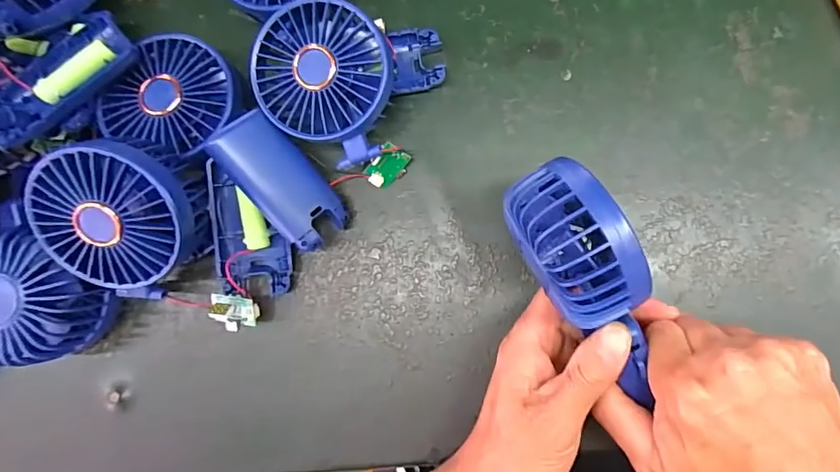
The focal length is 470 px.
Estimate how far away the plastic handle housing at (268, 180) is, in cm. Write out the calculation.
Edges: (217, 132), (320, 246)
Physical size: about 9.9 cm
Apparent size = sqrt((320 - 217)^2 + (246 - 132)^2) = 154 px
Depth = focal length * physical size / apparent size = 470 * 9.9 / 154 = 30.2 cm
